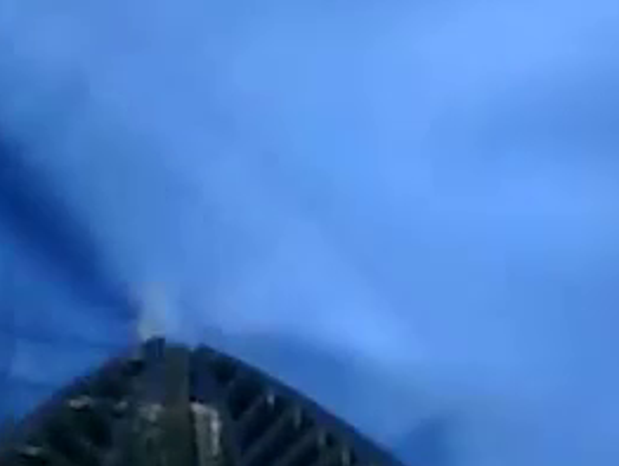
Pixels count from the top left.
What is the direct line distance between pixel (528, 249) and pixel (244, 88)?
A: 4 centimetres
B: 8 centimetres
A
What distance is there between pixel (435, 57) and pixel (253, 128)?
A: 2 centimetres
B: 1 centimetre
A
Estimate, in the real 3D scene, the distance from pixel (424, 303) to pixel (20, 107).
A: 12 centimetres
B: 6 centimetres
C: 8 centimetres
B
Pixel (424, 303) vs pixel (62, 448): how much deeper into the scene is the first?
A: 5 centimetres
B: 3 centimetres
B
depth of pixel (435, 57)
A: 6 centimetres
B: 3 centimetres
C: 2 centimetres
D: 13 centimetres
D
